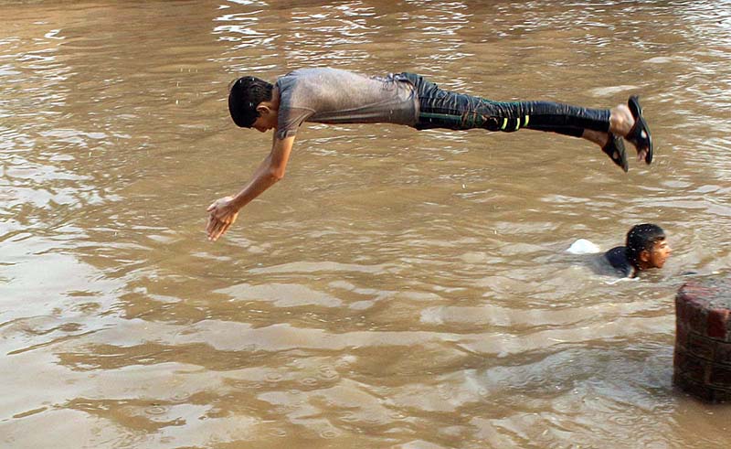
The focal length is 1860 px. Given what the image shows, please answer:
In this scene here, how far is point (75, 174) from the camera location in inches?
634

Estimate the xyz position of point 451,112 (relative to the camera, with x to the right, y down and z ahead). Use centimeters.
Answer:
(49, -64, 1063)

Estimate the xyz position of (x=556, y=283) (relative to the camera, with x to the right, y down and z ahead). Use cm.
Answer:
(117, 36, 1135)

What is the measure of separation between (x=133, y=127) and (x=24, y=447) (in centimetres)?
1115

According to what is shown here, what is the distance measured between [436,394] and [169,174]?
7.75 metres

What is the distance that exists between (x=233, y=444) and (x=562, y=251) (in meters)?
4.88

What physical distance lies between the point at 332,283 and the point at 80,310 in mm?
1554

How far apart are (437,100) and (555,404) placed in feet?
9.47

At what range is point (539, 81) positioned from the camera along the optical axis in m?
20.5

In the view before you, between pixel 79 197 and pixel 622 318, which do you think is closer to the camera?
pixel 622 318

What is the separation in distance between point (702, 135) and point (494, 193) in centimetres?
293

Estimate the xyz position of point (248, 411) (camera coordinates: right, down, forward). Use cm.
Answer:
(-53, 83, 834)

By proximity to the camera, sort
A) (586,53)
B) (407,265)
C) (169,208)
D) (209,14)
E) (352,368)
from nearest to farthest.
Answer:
(352,368) → (407,265) → (169,208) → (586,53) → (209,14)

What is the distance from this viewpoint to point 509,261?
12.0 meters

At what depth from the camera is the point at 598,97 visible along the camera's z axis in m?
19.1

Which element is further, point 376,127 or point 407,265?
point 376,127

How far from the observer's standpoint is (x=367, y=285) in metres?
11.3

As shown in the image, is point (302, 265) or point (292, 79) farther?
point (302, 265)

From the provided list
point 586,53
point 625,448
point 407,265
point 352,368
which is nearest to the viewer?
point 625,448

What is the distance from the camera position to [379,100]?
10.5 meters

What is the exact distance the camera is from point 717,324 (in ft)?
25.1

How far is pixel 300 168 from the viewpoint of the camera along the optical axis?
628 inches

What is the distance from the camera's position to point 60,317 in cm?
1059
